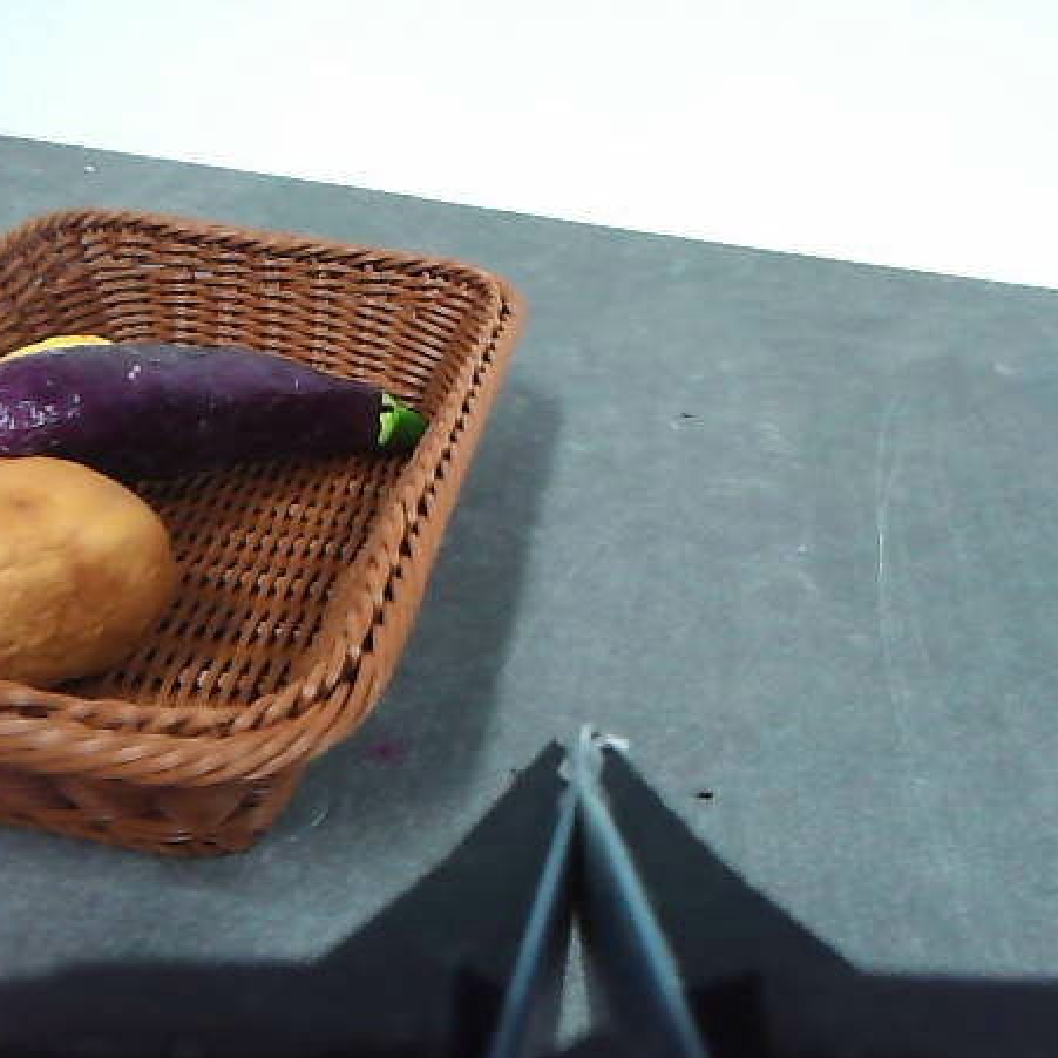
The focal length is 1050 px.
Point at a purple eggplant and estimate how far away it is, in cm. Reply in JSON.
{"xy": [137, 411], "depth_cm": 28.7}
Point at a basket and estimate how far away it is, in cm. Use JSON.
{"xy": [179, 751], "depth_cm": 19.7}
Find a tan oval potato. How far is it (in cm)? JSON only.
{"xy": [1, 568], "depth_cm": 23.0}
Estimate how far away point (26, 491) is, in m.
0.243
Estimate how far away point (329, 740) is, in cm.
20.6
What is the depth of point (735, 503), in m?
0.428
